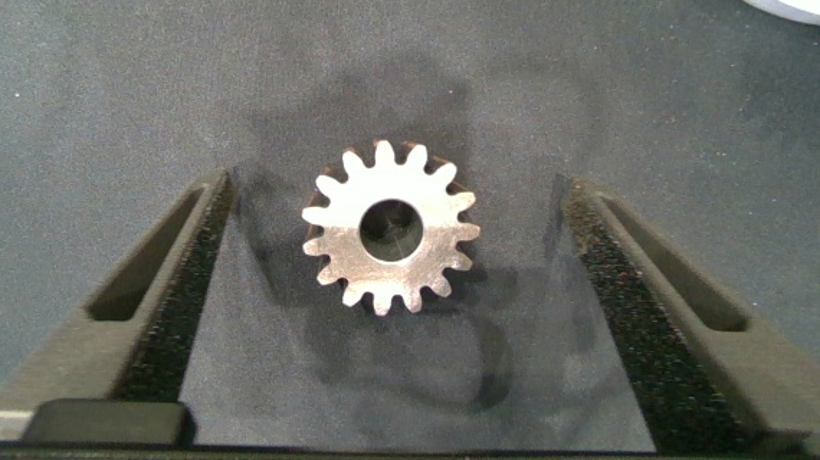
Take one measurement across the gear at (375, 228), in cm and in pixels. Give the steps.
Actual size ≈ 4.1 cm
Opposite edges: (310, 231), (475, 224)
Apparent size = √((475 − 310)² + (231 − 224)²) = 165 px
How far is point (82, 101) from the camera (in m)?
0.128
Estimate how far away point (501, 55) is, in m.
0.130
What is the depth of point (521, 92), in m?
0.132
